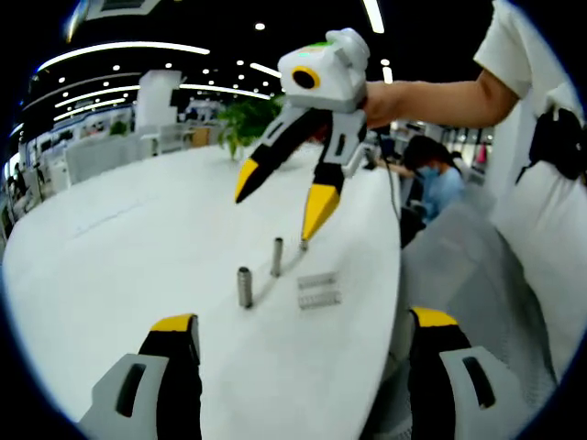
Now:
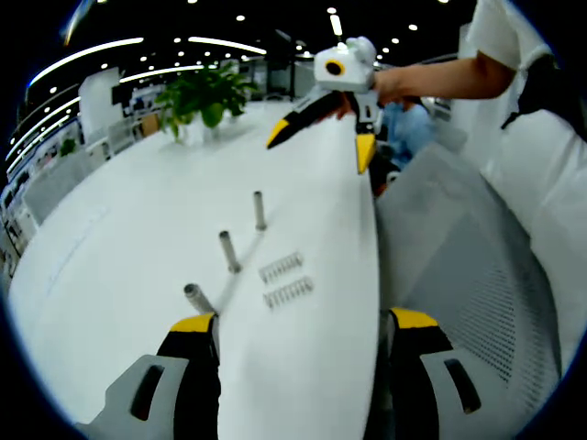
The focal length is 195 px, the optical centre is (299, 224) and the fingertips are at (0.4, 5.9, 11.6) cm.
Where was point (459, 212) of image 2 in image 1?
[474, 264]
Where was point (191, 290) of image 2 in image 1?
[246, 270]
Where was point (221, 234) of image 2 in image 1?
[276, 239]
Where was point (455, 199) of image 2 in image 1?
[471, 251]
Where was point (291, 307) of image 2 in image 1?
[320, 313]
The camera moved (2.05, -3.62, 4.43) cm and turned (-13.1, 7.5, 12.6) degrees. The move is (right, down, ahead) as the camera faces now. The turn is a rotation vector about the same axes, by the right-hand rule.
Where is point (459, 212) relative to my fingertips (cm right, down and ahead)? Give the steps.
In image 1: (474, 264)
Lens distortion: too large to triangulate
Depth ≈ 18.2 cm
Right of the camera ≈ 19.9 cm
Down from the camera ≈ -1.5 cm
Offset = (right, down, depth) - fingertips = (19.9, -1.5, 18.2) - (0.4, 5.9, 11.6) = (19.5, -7.4, 6.6) cm
If I closed now, would that point be between the fingertips? no
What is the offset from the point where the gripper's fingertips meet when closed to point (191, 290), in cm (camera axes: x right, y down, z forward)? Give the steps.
In image 1: (246, 270)
Lens distortion: too large to triangulate
Depth ≈ 14.0 cm
Right of the camera ≈ -9.2 cm
Down from the camera ≈ 5.6 cm
Offset = (right, down, depth) - fingertips = (-9.2, 5.6, 14.0) - (0.4, 5.9, 11.6) = (-9.6, -0.3, 2.4) cm
If I closed now, would that point be between the fingertips? no
